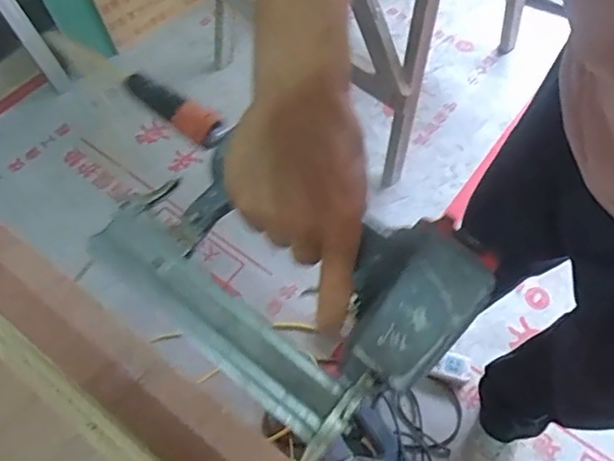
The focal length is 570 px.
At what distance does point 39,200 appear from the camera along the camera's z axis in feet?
4.67

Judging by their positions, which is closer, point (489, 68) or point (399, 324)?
point (399, 324)

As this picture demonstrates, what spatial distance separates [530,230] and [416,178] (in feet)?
2.31

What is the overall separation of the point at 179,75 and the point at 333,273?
1293 mm

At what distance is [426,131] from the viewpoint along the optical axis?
149.2cm

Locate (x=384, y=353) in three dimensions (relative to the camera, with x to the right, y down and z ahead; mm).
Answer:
(46, 72, 337)

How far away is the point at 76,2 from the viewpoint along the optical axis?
143.4cm

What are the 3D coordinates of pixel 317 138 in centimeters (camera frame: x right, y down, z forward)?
(0.6, -5.2, 32.1)

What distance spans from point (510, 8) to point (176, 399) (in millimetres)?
1464

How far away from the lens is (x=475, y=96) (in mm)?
1546

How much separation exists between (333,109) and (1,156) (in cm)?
132.2

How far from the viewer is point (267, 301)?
48.73 inches

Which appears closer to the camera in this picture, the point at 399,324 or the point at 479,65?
the point at 399,324

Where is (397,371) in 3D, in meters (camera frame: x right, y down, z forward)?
(0.054, 0.083, 0.336)

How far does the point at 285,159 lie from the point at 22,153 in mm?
1321

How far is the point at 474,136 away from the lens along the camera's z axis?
1492 millimetres

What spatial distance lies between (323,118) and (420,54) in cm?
88.2

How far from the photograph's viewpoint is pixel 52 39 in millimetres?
1451

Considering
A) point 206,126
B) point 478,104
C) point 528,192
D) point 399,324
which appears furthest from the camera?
point 478,104

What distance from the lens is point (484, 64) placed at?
1.59 m

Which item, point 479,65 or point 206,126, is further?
point 479,65

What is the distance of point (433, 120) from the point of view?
1515mm

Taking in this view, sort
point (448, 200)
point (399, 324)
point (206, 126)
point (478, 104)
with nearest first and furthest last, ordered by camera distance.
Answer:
point (399, 324), point (206, 126), point (448, 200), point (478, 104)
